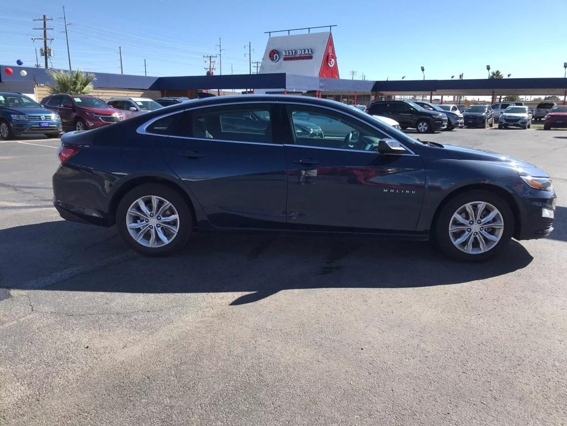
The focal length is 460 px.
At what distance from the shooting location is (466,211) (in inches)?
182

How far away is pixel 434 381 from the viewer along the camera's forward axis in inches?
109

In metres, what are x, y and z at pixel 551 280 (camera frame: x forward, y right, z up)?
(4.36, 2.53, -0.63)

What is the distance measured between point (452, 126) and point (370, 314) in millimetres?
26414

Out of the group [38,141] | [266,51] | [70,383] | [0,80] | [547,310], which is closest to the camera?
[70,383]

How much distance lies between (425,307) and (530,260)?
186 cm

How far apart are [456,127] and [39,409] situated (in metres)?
33.8

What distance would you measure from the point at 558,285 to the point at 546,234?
0.64 m

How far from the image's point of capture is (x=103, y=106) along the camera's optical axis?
1827 cm

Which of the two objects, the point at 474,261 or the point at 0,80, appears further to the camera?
the point at 0,80

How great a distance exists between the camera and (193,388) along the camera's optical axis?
8.77 feet

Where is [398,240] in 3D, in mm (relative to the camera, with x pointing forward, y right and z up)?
(4723, 1180, -280)

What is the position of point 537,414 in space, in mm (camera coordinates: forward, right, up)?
(2492, 1373, -1083)

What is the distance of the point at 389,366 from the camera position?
115 inches

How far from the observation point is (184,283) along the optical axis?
4184 millimetres

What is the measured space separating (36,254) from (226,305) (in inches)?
95.1

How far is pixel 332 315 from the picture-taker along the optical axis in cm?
359

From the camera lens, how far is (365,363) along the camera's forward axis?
9.68 feet

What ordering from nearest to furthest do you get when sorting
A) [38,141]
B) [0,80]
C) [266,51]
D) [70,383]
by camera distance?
[70,383] < [38,141] < [0,80] < [266,51]

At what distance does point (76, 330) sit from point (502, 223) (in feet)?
13.0

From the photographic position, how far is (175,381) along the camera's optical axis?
273 centimetres

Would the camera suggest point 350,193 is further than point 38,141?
No

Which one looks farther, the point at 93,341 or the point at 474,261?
the point at 474,261
